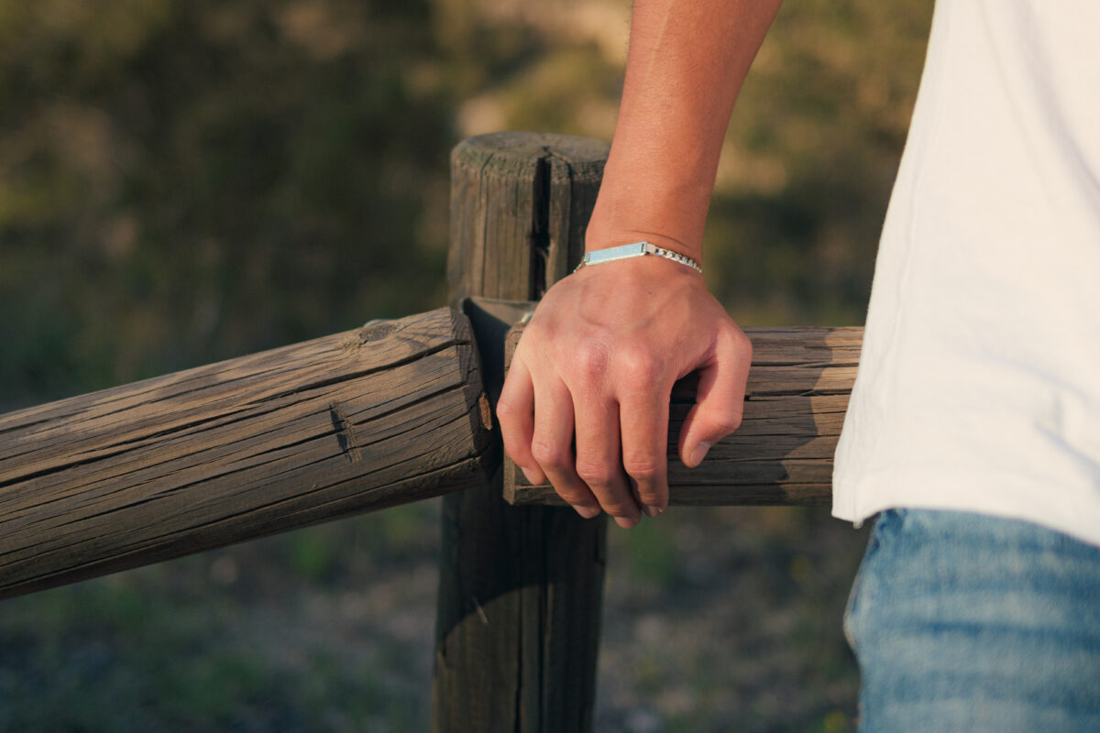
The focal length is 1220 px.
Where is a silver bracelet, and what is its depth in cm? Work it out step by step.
Position in the image: (636, 253)
Edges: (585, 254), (698, 263)
Size in pixels = sqrt((698 - 585)^2 + (263 - 254)^2) = 113 px
True size: about 6.0 cm
Distance from the camera = focal length * true size / size in pixels = 1220 * 6.0 / 113 = 64.8 cm
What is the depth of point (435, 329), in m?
0.710
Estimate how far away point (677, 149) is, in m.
0.641
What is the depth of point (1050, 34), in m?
0.521
